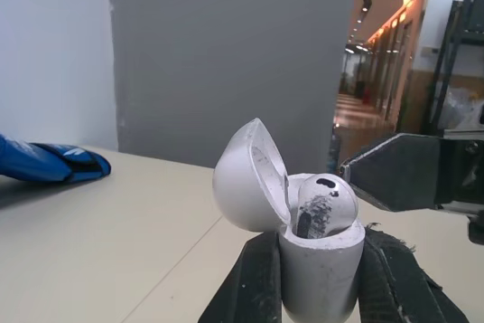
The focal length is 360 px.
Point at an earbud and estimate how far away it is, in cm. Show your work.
Pixel: (328, 207)
Endpoints: (325, 236), (330, 173)
Size in pixels = √((330 − 325)² + (236 − 173)²) = 63 px
True size ≈ 1.5 cm
Depth = focal length × true size ÷ size in pixels = 360 × 1.5 ÷ 63 = 8.6 cm
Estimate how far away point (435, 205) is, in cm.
13.9
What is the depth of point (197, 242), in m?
0.413
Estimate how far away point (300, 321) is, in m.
0.088
